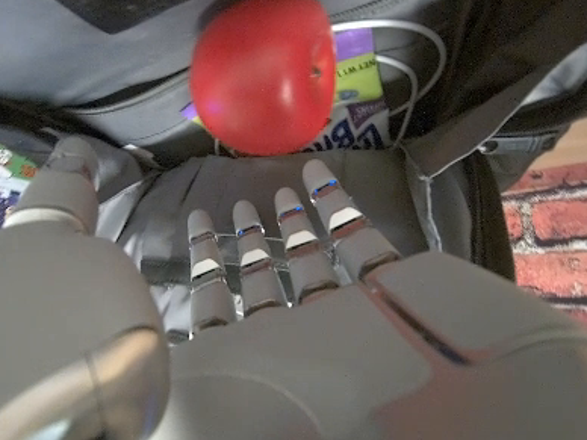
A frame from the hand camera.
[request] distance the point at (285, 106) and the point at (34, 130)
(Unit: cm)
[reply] 18.6cm
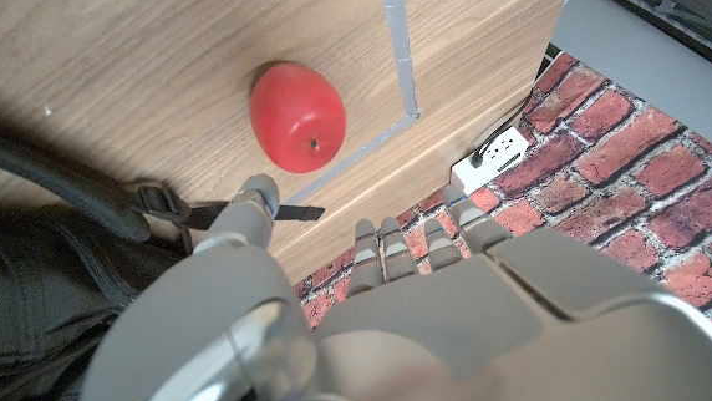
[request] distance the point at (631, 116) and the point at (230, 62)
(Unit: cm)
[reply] 65.5cm
